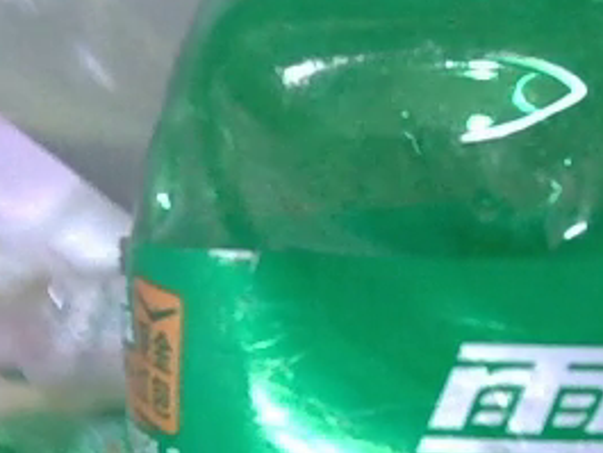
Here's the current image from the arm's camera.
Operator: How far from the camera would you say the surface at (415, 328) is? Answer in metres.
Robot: ~0.050 metres
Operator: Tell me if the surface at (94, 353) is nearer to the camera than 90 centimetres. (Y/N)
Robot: Y
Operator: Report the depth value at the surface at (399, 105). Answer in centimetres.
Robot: ~6.4 centimetres
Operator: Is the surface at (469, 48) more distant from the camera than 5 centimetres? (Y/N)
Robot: Y
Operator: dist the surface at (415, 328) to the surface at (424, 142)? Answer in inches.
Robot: ~0.6 inches
